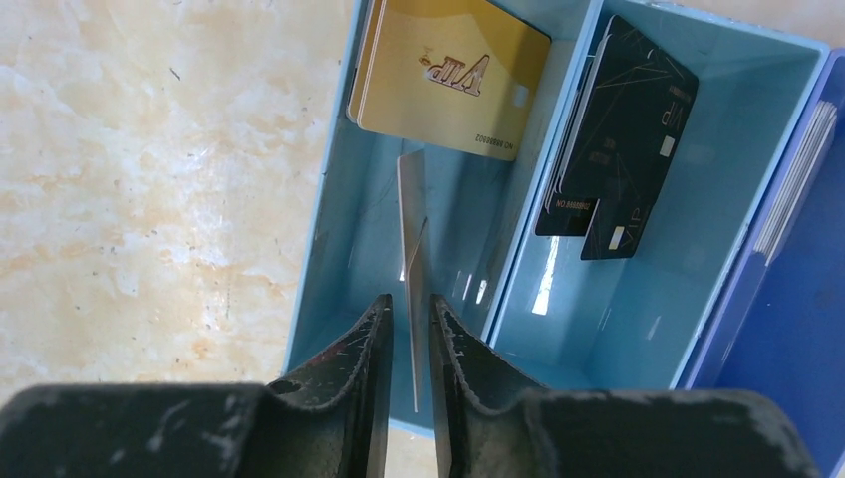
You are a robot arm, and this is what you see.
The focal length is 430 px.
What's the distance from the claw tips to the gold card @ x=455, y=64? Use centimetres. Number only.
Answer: 8.7
